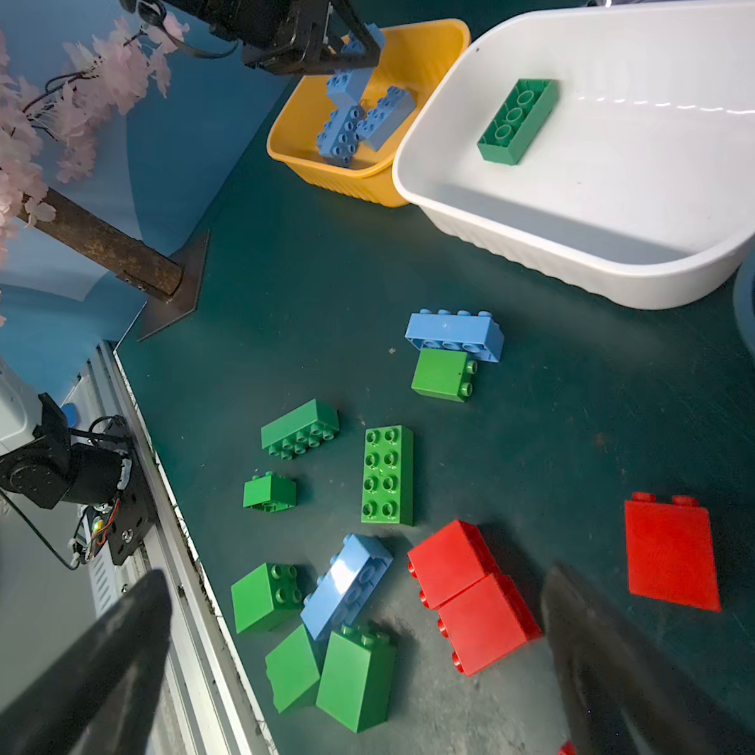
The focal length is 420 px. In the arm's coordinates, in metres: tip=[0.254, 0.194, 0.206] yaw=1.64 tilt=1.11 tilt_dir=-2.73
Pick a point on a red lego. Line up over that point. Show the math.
Red lego: pixel (669, 536)
Spot straight below the gripper: (541, 603)
Offset right in the picture: about 0.068 m
Offset up in the picture: about 0.023 m
Picture right, in the arm's axes = (cos(yaw), sin(yaw)) = (cos(1.64), sin(1.64)) = (-0.069, 0.998)
Picture up, in the arm's axes = (-sin(yaw), cos(yaw)) = (-0.998, -0.069)
Move = offset right * picture right + offset up * picture up = 0.068 * (-0.069, 0.998) + 0.023 * (-0.998, -0.069) = (-0.028, 0.066) m
Goal = tip + move = (0.254, 0.194) + (-0.028, 0.066) = (0.226, 0.260) m
Distance to move = sqrt((-0.028)^2 + 0.066^2) = 0.072 m
Already lined up (within 0.02 m)? 0.072 >= 0.02, so no
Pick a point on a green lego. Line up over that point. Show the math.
Green lego: pixel (526, 108)
Spot straight below the gripper: (541, 603)
Offset right in the picture: about 0.072 m (as if seen from straight overhead; perspective puts the point's pixel left of the landing spot)
Offset up in the picture: about 0.330 m
Picture right, in the arm's axes = (cos(yaw), sin(yaw)) = (cos(1.64), sin(1.64)) = (-0.069, 0.998)
Picture up, in the arm's axes = (-sin(yaw), cos(yaw)) = (-0.998, -0.069)
Move = offset right * picture right + offset up * picture up = 0.072 * (-0.069, 0.998) + 0.330 * (-0.998, -0.069) = (-0.334, 0.049) m
Goal = tip + move = (0.254, 0.194) + (-0.334, 0.049) = (-0.080, 0.243) m
Distance to move = sqrt((-0.334)^2 + 0.049^2) = 0.338 m
Already lined up (within 0.02 m)? 0.338 >= 0.02, so no
